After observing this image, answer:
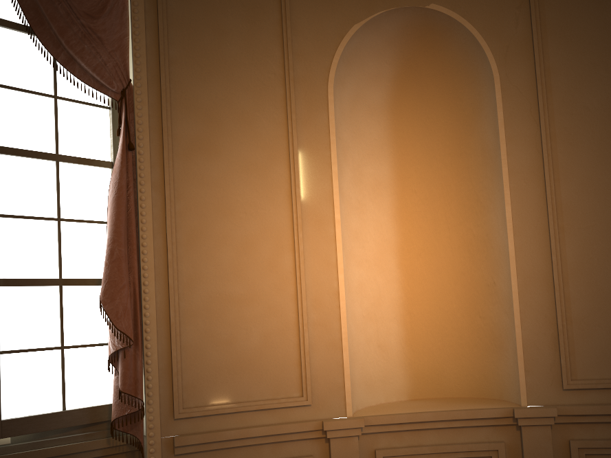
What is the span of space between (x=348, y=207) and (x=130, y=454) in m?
1.78

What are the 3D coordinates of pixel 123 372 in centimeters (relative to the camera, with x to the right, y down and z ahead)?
(-86, 68, 292)

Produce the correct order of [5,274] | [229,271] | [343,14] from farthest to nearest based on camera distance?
[343,14] > [229,271] > [5,274]

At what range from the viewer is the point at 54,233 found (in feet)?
10.2

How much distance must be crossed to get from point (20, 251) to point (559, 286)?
2.69m

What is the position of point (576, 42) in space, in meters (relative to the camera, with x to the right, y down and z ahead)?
(1.46, -1.01, 3.27)

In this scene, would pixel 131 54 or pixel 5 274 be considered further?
pixel 131 54

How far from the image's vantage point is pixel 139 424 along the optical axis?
2984 millimetres

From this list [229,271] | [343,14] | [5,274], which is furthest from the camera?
[343,14]

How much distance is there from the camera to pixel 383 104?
12.7ft

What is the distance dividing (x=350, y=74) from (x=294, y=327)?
1.55m

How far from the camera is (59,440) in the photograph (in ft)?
9.78

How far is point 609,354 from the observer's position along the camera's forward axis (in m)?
3.02

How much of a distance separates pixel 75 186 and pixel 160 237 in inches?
20.0

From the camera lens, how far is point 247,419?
3.11m

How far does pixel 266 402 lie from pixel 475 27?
2351mm

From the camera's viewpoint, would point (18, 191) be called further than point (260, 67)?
No

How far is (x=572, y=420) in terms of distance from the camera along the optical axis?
9.90 feet

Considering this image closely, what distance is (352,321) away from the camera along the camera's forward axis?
136 inches

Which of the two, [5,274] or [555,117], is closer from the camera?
[5,274]

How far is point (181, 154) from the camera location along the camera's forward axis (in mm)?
3236

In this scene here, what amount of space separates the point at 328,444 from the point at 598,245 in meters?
1.77

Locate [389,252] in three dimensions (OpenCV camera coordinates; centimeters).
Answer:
(52, 14, 373)
